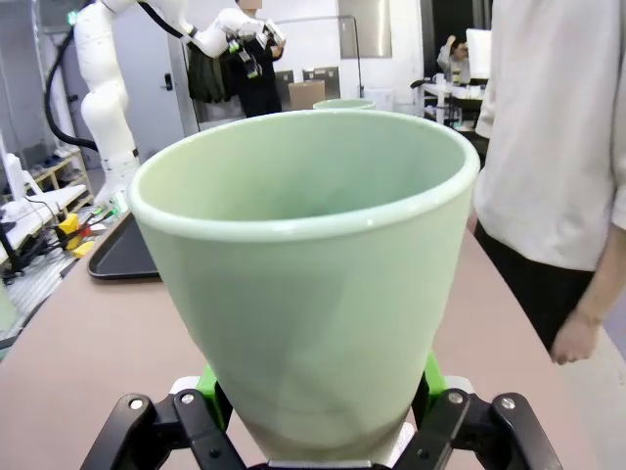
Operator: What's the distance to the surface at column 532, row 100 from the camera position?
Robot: 0.433 m
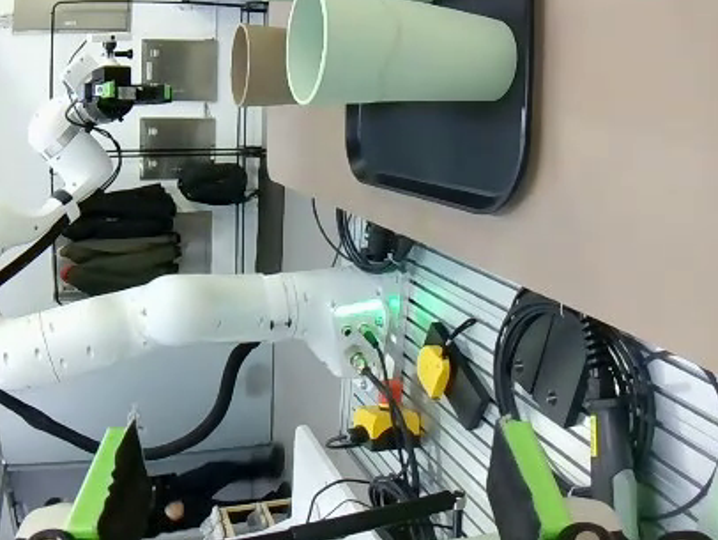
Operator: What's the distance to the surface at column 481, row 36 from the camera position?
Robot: 0.450 m
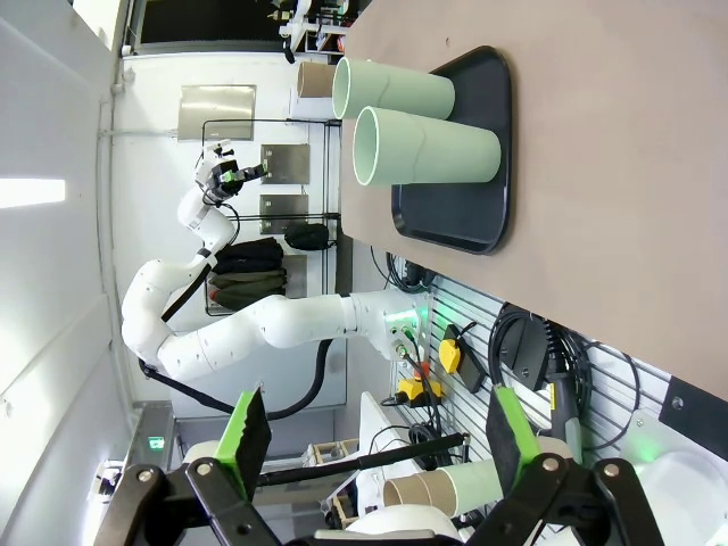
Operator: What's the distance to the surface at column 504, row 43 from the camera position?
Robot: 0.419 m
